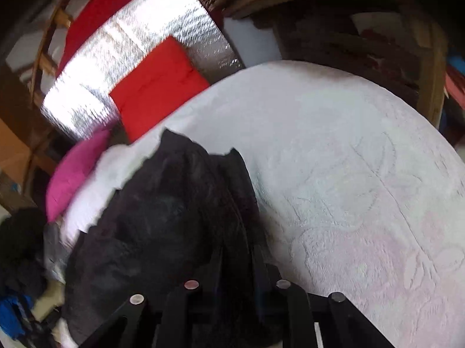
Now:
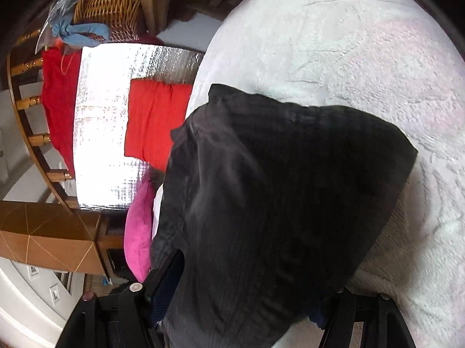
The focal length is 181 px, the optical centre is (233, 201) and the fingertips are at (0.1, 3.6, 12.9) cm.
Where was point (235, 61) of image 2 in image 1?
[261, 122]
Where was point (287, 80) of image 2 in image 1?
[284, 195]
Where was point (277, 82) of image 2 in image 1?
[276, 187]
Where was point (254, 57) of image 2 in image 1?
[278, 141]
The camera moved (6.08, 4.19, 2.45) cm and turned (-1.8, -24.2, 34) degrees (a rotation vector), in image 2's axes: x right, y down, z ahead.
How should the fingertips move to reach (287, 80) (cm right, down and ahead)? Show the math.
Same point in image 1: (284, 195)
Lens distortion: too large to triangulate
Depth ~ 12.3 cm
Right of the camera ~ 4.6 cm
Down from the camera ~ -10.3 cm
Offset = (right, down, depth) - fingertips = (4.6, -10.3, 12.3) - (0.1, 3.6, 12.9) = (4.5, -13.9, -0.6) cm
Would closing now pinch that exact spot? no
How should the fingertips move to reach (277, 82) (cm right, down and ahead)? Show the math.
Same point in image 1: (276, 187)
Lens distortion: too large to triangulate
Depth ~ 13.5 cm
Right of the camera ~ 4.1 cm
Down from the camera ~ -10.9 cm
Offset = (right, down, depth) - fingertips = (4.1, -10.9, 13.5) - (0.1, 3.6, 12.9) = (4.0, -14.5, 0.6) cm
Would closing now pinch that exact spot? no
